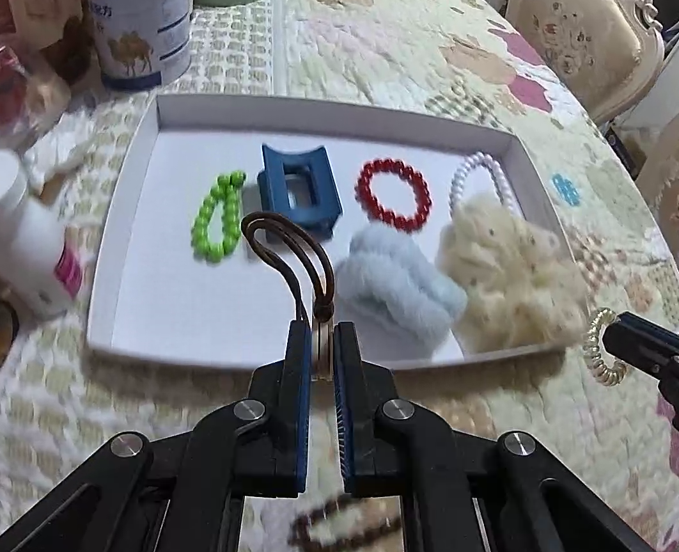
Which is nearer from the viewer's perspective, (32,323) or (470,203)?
(32,323)

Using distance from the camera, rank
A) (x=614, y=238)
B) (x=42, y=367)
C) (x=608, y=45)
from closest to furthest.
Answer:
(x=42, y=367)
(x=614, y=238)
(x=608, y=45)

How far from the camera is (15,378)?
17.0cm

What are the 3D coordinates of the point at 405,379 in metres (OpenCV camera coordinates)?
(0.042, 0.066, 0.244)

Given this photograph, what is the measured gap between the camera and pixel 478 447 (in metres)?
0.072

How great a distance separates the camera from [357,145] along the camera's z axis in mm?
327

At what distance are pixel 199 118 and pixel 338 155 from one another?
12.2cm

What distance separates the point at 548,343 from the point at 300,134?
25.5 centimetres

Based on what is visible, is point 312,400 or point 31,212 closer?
point 31,212

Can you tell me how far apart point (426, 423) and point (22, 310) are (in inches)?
10.13

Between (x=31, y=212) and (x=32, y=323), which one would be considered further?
(x=32, y=323)

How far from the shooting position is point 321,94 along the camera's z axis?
0.353 meters

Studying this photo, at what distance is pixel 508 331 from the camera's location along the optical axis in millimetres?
238

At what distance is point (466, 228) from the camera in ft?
0.891

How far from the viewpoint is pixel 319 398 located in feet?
0.752

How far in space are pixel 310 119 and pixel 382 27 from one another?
0.858 feet

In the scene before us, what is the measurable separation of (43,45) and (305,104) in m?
0.265

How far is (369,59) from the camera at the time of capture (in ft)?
1.330

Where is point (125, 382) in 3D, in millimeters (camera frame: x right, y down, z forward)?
(-125, 66, 203)

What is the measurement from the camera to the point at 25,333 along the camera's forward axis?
0.190m

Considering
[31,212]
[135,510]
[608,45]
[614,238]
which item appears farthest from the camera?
[608,45]

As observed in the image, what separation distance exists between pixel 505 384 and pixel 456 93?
1.075 feet

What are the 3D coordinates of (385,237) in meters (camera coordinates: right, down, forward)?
(0.027, -0.023, 0.233)
